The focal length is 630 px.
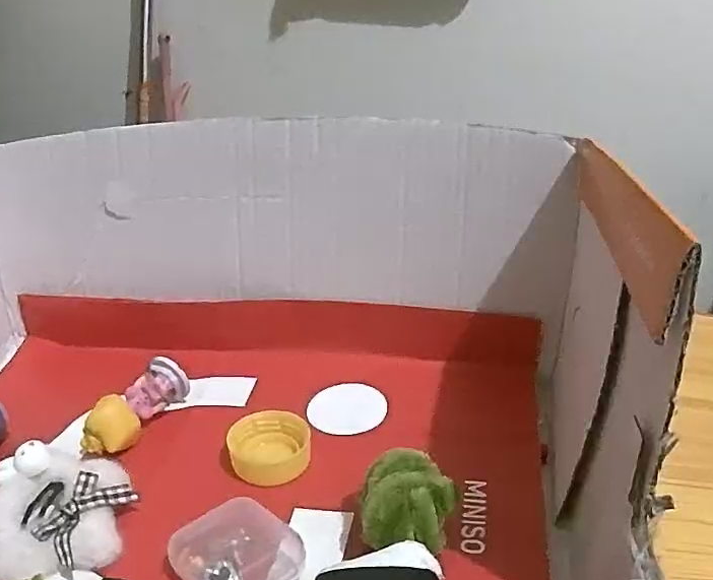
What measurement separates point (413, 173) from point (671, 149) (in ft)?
3.310

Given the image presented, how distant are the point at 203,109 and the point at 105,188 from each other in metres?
0.980

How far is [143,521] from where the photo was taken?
0.620 ft

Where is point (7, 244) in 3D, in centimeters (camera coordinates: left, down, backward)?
(17.0, -3.1, -27.7)

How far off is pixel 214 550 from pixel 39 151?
0.201m

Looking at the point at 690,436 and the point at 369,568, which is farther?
the point at 690,436

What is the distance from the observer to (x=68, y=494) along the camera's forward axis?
0.182m

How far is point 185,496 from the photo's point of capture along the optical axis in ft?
0.660

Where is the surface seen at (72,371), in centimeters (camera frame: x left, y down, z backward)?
(13.1, 3.2, -26.9)

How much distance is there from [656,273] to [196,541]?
142 mm

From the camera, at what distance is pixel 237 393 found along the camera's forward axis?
254mm

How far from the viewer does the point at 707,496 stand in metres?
0.204

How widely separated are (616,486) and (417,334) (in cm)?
13.0

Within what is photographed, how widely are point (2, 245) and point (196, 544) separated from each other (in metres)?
0.196

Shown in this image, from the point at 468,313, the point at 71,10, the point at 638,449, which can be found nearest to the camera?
the point at 638,449

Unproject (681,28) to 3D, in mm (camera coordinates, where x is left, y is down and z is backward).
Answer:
(-555, -496, -945)

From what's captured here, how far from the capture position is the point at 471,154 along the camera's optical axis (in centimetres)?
23.0

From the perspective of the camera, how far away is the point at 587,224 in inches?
8.16

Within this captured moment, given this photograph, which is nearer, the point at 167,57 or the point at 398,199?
the point at 398,199

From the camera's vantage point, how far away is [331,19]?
3.496ft

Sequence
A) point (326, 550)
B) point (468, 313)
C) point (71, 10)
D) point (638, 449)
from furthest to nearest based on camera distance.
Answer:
point (71, 10)
point (468, 313)
point (326, 550)
point (638, 449)

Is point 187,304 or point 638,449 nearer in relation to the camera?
point 638,449

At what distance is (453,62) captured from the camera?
1.062 meters
